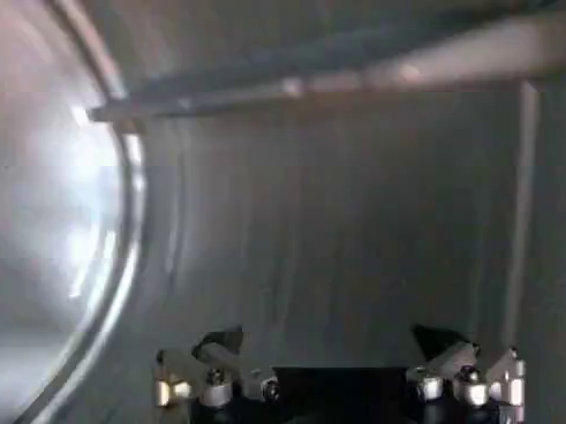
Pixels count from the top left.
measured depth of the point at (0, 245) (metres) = 0.427
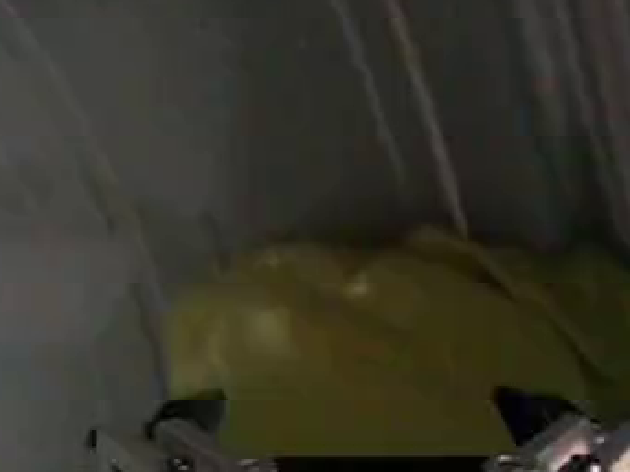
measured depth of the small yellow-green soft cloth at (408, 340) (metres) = 0.287
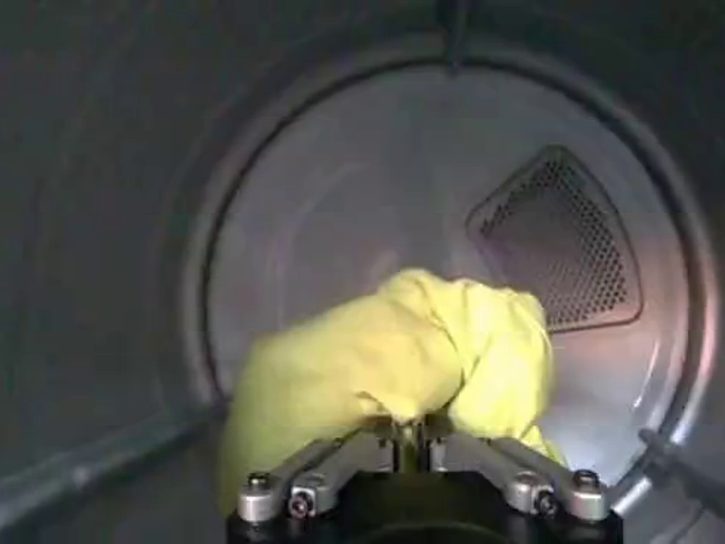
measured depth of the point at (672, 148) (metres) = 0.516
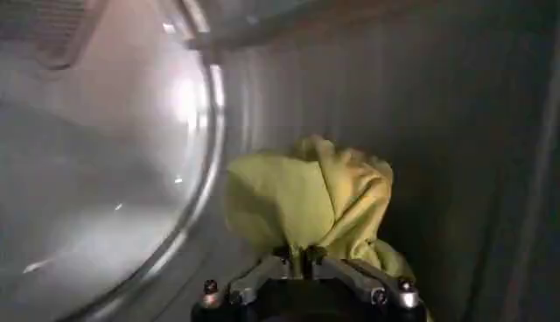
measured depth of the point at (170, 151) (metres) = 0.494
